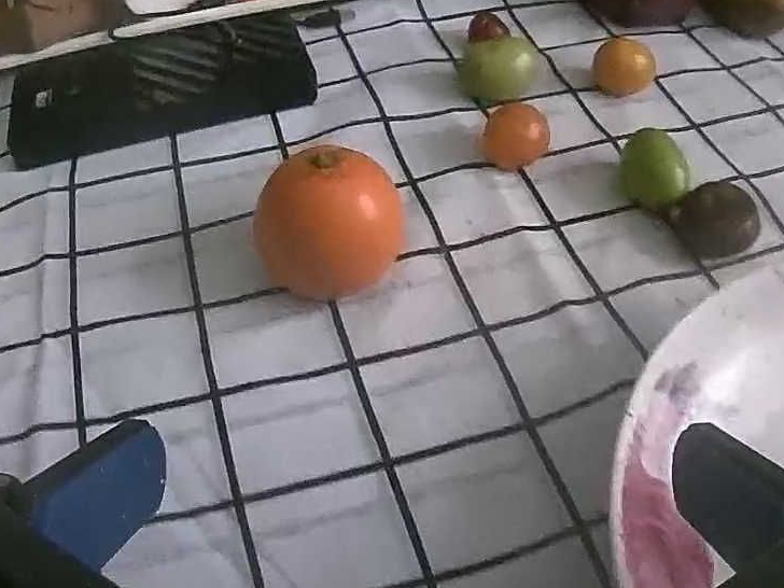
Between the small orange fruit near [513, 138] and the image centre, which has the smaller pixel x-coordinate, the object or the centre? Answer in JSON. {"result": "the centre"}
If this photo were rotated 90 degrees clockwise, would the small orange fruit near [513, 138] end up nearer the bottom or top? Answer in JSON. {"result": "bottom"}
